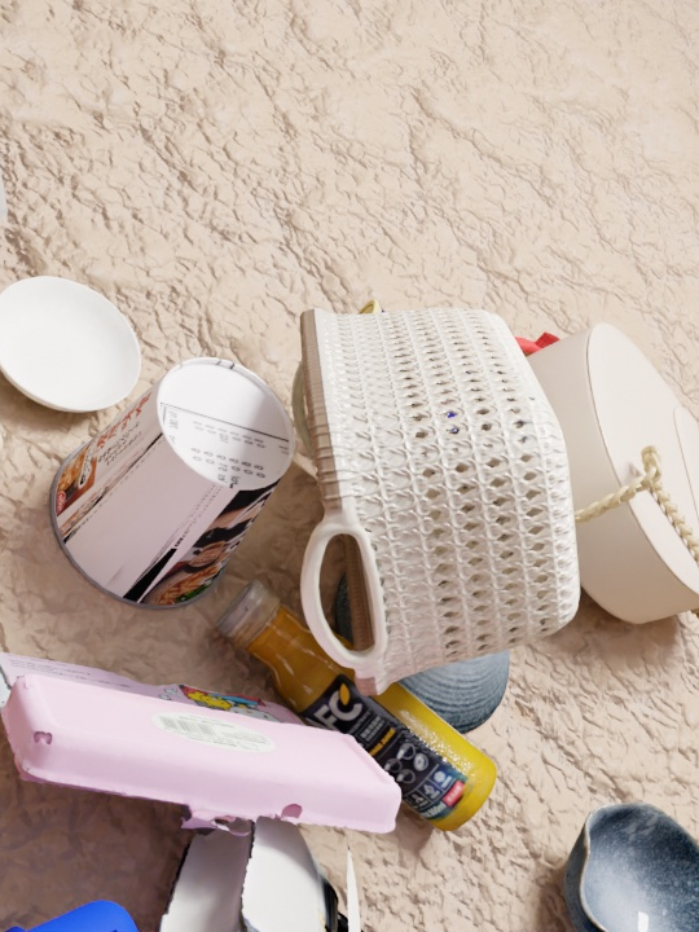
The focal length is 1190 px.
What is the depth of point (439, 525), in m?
0.623
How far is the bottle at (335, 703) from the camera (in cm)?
71.8
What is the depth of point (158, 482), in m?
0.643
